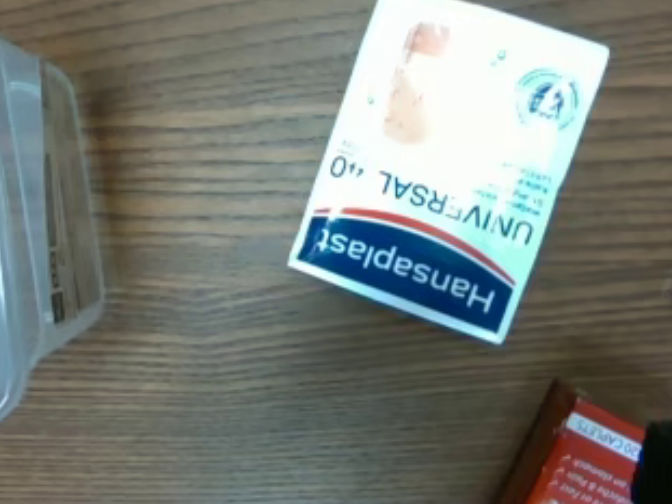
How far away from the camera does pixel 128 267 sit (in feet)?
0.942

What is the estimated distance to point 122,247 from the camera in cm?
28.6

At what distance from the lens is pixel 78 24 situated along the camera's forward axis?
0.279 meters

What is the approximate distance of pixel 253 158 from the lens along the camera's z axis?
28.1 cm

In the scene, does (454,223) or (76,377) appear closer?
(454,223)

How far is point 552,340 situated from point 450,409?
48mm

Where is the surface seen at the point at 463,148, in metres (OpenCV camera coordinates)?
(0.043, -0.036, 0.241)

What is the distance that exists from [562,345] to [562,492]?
0.055 meters

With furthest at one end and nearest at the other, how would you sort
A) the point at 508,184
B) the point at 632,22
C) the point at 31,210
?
the point at 632,22
the point at 508,184
the point at 31,210

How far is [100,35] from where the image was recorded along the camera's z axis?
278 mm

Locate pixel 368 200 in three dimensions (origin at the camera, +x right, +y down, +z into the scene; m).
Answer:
(0.011, -0.018, 0.245)

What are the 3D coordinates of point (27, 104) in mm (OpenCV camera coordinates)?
(-100, -48, 218)

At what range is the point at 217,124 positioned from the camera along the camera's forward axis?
0.280 metres

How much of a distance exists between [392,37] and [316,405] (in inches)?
5.79

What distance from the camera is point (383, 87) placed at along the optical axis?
9.52 inches

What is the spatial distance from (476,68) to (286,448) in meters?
0.167

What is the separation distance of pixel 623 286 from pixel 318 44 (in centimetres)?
15.2

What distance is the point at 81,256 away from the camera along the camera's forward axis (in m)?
0.258

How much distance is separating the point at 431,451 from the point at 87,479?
144 mm

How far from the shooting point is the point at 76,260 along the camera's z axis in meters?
0.254

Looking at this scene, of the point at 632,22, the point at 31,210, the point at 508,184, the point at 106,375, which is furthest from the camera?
the point at 106,375

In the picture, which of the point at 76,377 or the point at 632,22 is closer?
the point at 632,22

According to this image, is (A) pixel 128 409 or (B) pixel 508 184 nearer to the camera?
(B) pixel 508 184
